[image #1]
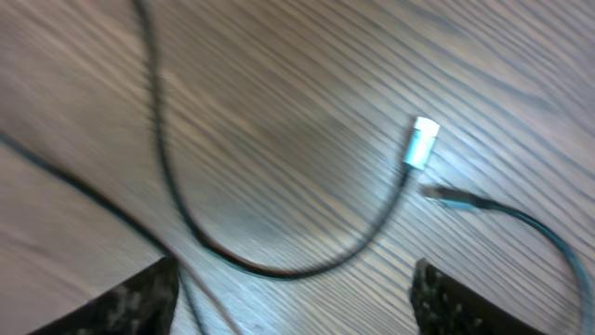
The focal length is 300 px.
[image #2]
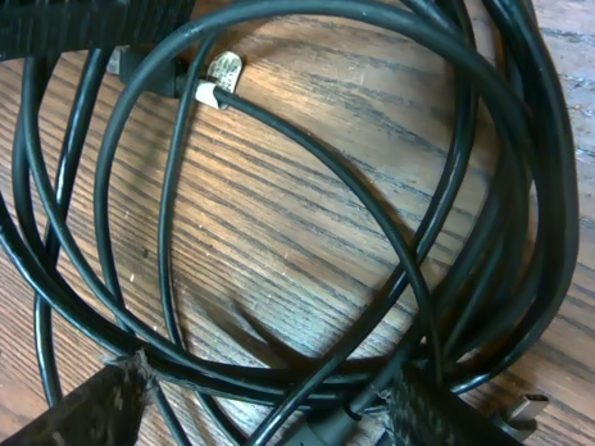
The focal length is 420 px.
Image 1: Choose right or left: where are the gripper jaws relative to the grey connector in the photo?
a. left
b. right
a
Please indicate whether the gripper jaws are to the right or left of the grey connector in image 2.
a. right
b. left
b
